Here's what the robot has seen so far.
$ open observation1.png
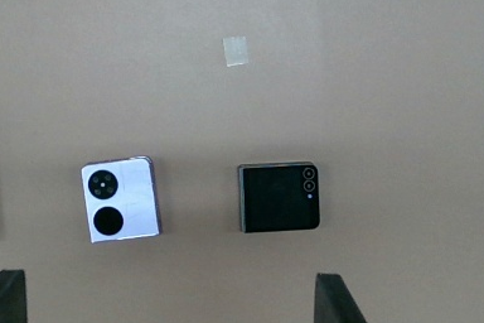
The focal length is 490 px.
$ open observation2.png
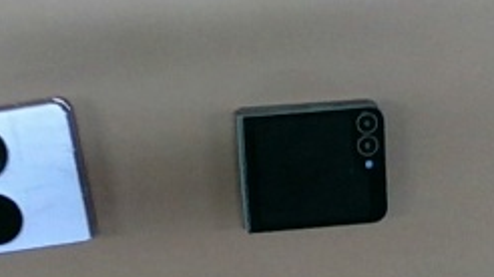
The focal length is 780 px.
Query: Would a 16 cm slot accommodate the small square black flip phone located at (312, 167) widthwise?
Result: yes
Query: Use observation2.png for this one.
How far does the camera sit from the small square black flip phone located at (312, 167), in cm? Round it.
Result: approx. 44 cm
